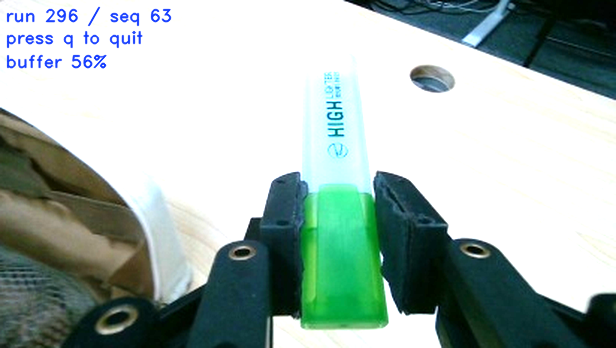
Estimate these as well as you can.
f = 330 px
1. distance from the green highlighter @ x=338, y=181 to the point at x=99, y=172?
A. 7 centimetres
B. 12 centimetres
B.
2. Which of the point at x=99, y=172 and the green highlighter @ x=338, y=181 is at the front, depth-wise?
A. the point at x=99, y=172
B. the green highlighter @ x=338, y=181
B.
